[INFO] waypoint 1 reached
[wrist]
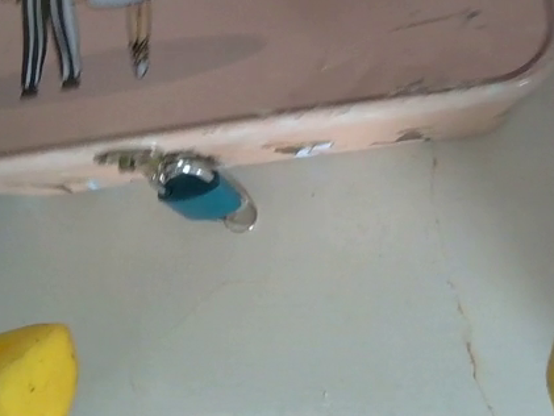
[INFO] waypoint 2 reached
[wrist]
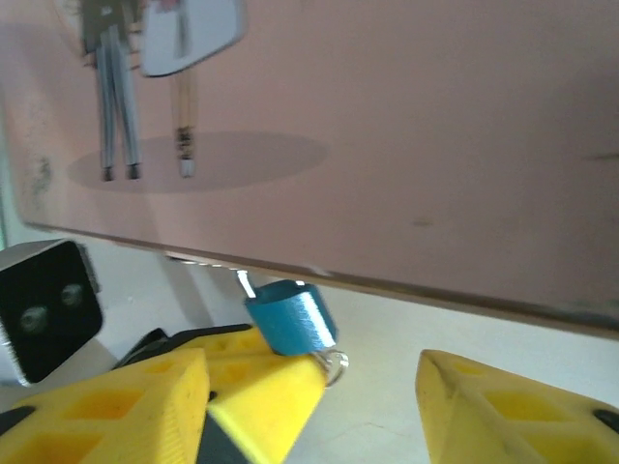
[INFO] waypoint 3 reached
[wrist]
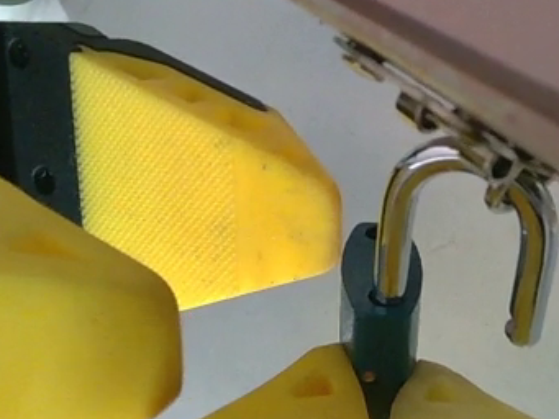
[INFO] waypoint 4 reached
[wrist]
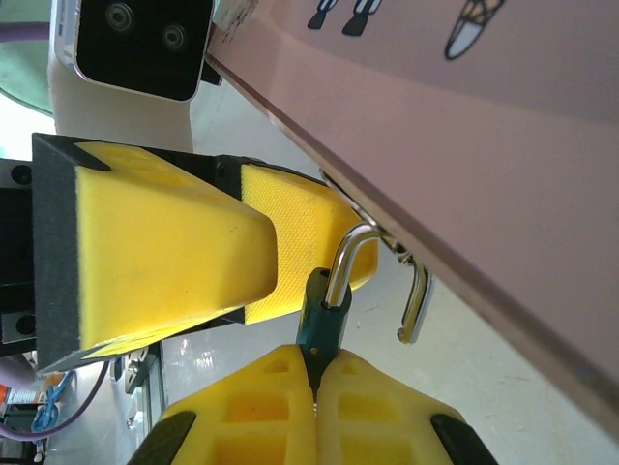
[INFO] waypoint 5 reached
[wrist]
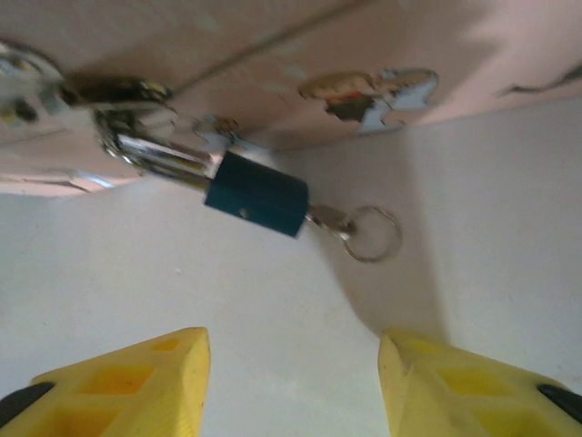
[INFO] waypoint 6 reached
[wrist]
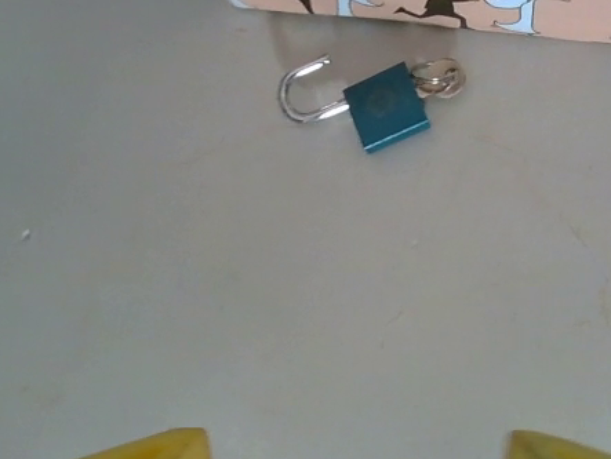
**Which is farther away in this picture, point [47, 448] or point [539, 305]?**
Point [47, 448]

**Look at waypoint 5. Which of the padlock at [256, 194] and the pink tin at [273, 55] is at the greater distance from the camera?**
The padlock

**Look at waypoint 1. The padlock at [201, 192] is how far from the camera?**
About 18.8 cm

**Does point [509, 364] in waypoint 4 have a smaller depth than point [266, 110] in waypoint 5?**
Nope

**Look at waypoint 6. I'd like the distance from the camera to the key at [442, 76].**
About 19.0 cm

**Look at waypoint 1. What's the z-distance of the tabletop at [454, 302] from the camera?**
About 20.0 cm

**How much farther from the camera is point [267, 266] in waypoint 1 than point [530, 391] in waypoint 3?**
10.2 cm

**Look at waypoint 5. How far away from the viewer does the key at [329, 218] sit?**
About 10.5 cm

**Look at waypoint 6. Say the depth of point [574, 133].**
About 17.3 cm

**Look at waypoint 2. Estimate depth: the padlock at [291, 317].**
About 12.4 cm

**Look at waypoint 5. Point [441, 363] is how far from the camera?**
About 6.9 cm

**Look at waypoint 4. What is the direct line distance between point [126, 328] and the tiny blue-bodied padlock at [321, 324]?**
About 4.0 cm

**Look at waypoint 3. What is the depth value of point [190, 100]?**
About 12.7 cm

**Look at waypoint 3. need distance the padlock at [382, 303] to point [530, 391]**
About 5.5 cm

